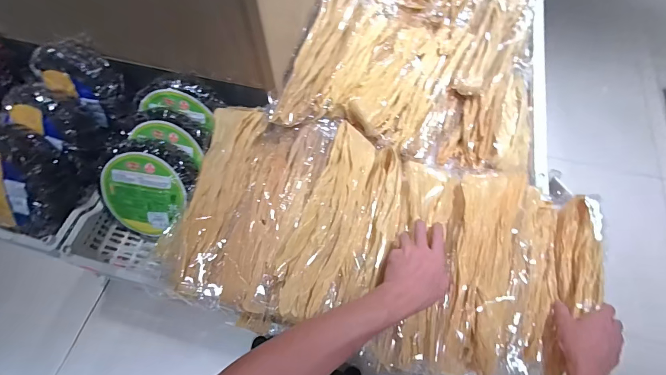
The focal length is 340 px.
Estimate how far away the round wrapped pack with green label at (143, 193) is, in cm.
67.4
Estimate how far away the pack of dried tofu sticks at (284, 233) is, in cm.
59.9
